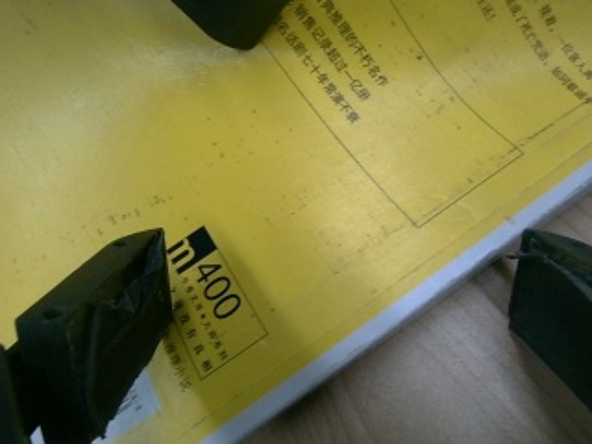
Between the surface at (x=106, y=172) and the surface at (x=587, y=269), the greater distance from the camera belongs to the surface at (x=106, y=172).
The image puts the yellow cover located at (x=193, y=139) at a depth of 12.1 centimeters.
Between the surface at (x=295, y=110) and the surface at (x=591, y=311), the nearer to the camera turns out to be the surface at (x=591, y=311).
From where the picture was taken, the surface at (x=172, y=67) is about 13.1 centimeters away.
The estimated depth of the surface at (x=106, y=341) from the camera is 6.2 centimeters.
The surface at (x=345, y=39) is at a depth of 12.2 centimeters.
